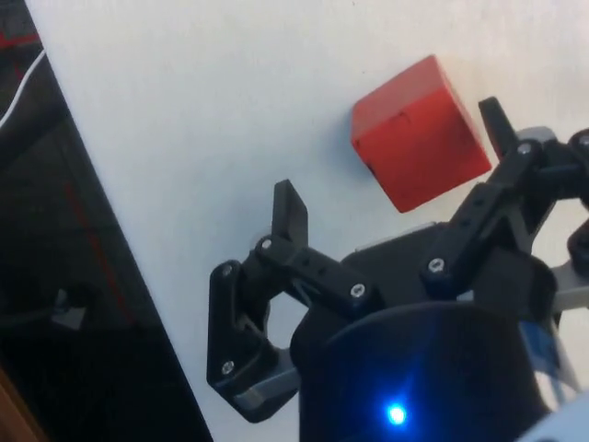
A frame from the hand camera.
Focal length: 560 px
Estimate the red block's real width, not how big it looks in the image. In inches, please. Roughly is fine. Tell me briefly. Maybe 2 inches.
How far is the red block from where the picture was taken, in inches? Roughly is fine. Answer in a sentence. I'd say 10 inches.
